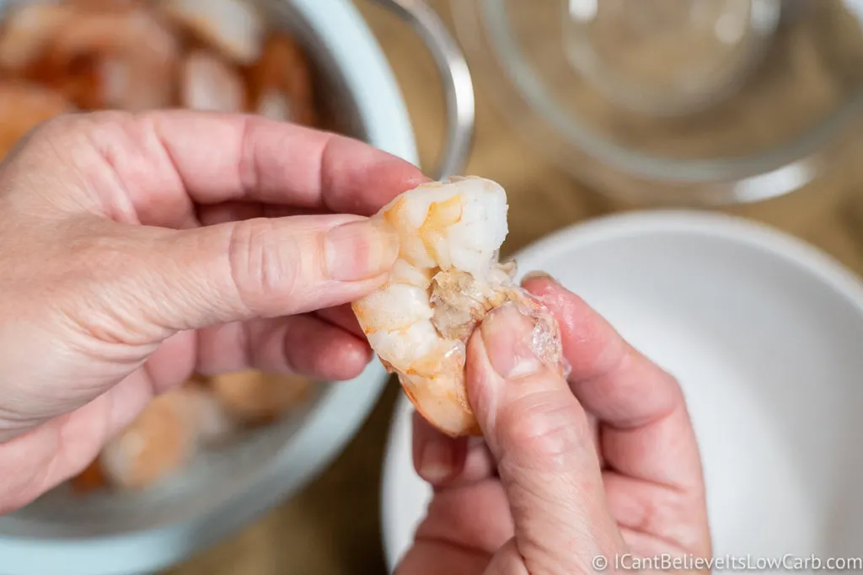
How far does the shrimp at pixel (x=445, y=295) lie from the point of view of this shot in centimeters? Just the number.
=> 28.7
